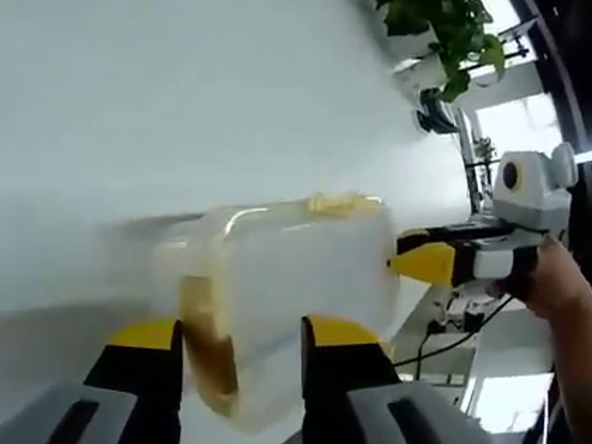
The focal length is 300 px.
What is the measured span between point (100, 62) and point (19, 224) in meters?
0.105

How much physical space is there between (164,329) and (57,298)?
0.069m

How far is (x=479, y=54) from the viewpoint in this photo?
1.698 ft

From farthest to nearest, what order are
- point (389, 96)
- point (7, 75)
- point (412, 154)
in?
1. point (412, 154)
2. point (389, 96)
3. point (7, 75)

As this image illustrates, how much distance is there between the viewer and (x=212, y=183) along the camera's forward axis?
0.192 meters

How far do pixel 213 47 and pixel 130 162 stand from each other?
0.120 metres

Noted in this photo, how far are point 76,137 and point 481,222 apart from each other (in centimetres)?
34.1

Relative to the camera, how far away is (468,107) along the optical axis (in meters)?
4.355

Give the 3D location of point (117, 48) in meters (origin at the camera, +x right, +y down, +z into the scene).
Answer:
(-0.108, -0.105, 0.136)

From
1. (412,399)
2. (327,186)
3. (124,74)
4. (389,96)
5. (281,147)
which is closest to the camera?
(412,399)

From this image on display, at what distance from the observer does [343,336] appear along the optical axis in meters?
0.100

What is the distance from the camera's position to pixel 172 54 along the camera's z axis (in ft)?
0.554

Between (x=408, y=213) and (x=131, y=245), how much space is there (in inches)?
18.31

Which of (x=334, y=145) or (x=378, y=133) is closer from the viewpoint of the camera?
(x=334, y=145)

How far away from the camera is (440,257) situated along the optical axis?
204 millimetres

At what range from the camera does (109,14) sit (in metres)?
0.129

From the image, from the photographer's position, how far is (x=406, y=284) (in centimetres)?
48.0

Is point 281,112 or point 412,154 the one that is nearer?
point 281,112

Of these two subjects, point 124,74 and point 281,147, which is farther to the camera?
point 281,147

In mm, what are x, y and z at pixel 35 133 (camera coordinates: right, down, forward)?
(-129, -40, 102)

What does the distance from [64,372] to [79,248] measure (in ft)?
0.230

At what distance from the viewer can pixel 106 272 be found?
133 millimetres

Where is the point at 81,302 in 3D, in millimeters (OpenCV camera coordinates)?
(-106, 46, 120)
